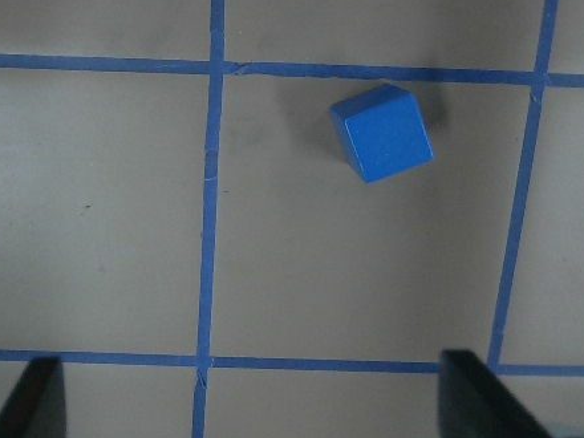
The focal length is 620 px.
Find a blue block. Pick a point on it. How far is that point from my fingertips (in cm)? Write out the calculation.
Where the fingertips would meet: at (247, 366), depth ≈ 16.0 cm
Blue block: at (380, 125), depth ≈ 40.8 cm
Ahead = object depth - fingertip depth = 40.8 - 16.0 = 24.8 cm
Right of the fingertips ≈ 10.6 cm
Down from the fingertips ≈ -7.0 cm
Straight-line distance = sqrt(ahead^2 + right^2 + down^2) = sqrt(24.8^2 + 10.6^2 + (-7.0)^2) = 27.9 cm
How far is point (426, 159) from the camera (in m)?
0.412
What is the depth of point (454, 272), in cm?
48.5
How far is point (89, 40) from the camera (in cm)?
44.4
